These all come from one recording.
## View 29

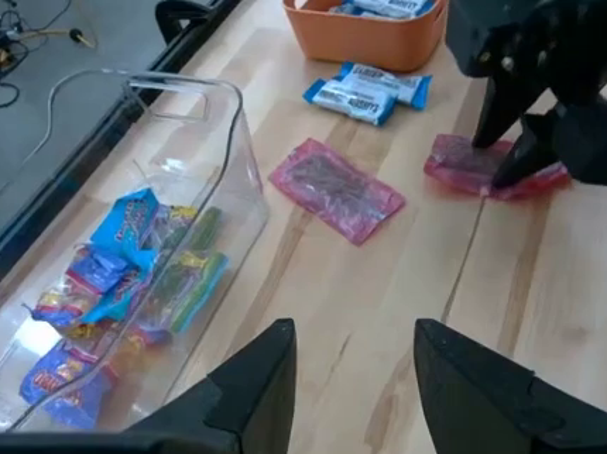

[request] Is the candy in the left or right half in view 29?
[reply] Right.
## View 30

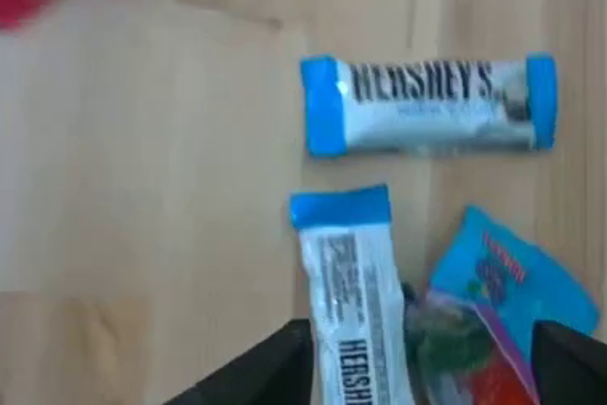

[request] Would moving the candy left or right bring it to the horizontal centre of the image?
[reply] Left.
